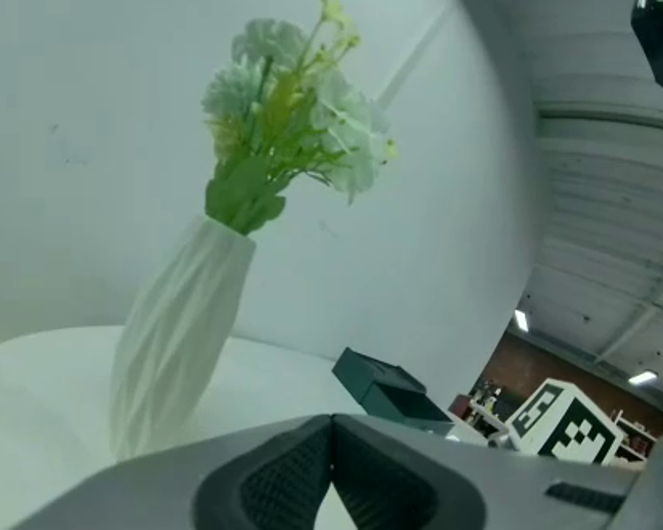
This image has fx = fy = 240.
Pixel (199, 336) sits 13 cm from the camera.
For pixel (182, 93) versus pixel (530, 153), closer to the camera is pixel (182, 93).
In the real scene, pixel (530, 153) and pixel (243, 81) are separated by 177 cm, point to point.
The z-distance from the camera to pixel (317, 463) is 8 cm.
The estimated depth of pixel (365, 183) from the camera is 14 cm.
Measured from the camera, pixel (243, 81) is 12 cm away.
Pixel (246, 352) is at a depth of 46 cm.
